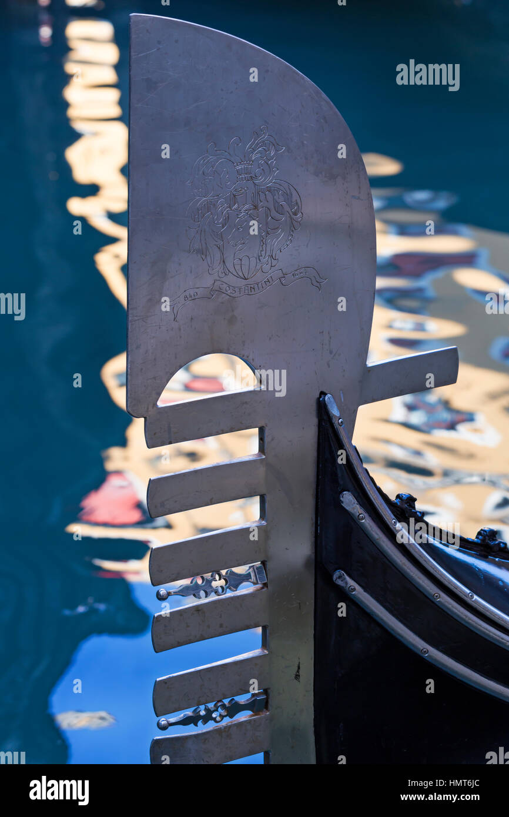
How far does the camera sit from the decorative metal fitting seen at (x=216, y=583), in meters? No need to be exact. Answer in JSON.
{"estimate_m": 1.5}

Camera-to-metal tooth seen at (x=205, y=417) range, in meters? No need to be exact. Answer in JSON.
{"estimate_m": 1.5}

